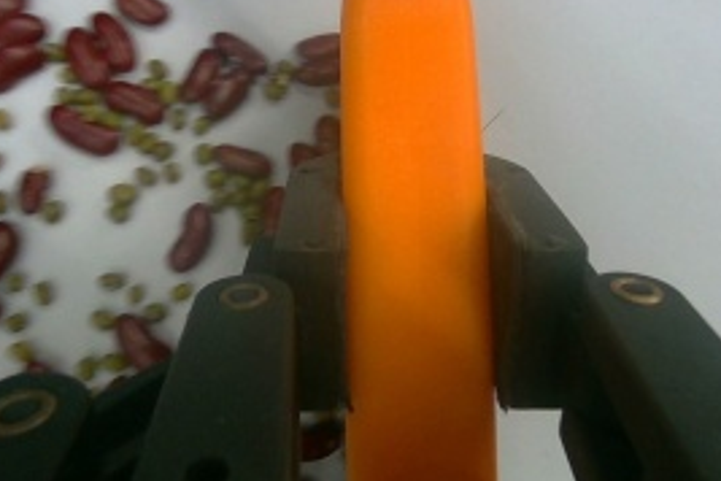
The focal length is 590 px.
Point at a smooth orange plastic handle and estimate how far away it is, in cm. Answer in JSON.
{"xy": [419, 331], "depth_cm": 8.1}
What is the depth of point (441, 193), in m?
0.081
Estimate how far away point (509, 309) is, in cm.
7.8
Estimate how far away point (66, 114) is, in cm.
13.7
